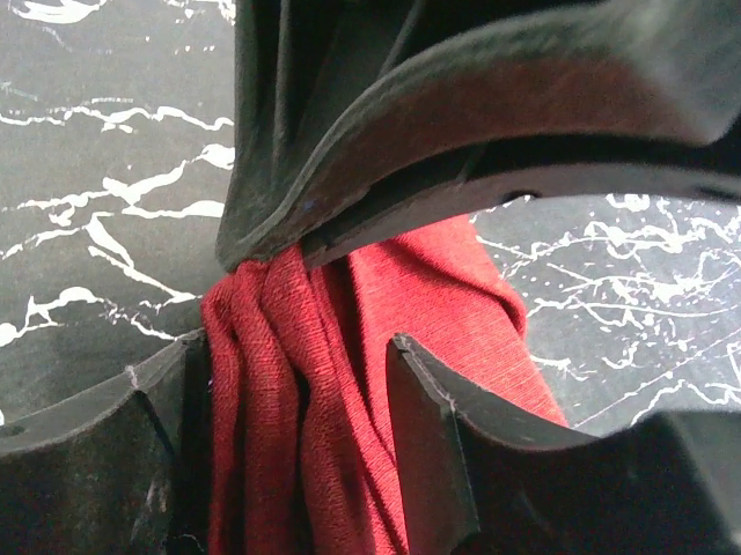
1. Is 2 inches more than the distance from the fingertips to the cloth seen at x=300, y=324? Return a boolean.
true
